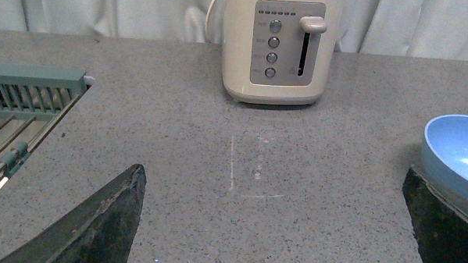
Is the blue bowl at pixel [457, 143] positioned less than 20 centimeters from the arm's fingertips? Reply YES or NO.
NO.
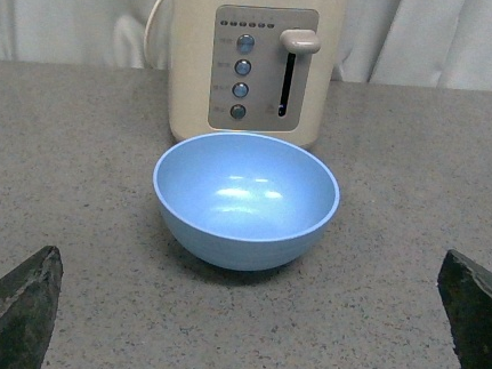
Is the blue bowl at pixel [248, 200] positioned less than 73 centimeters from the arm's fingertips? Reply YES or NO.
YES.
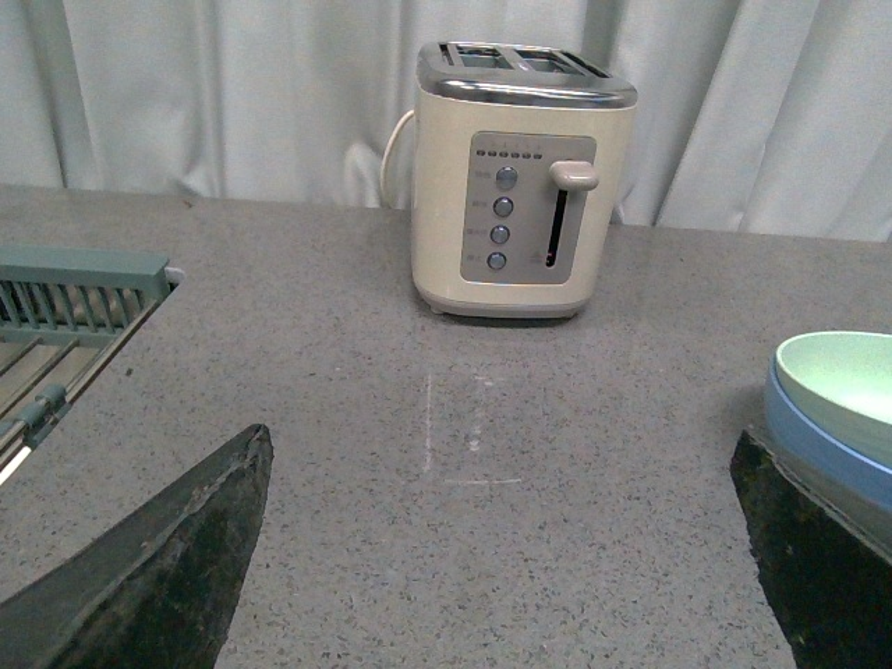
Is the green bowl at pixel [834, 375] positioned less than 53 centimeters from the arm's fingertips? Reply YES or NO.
YES.
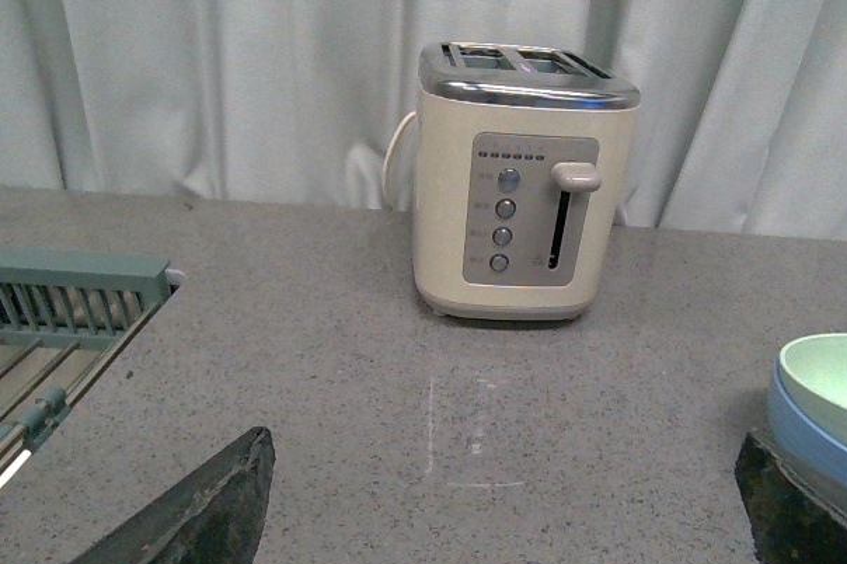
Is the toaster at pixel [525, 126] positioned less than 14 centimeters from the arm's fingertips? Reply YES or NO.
NO.
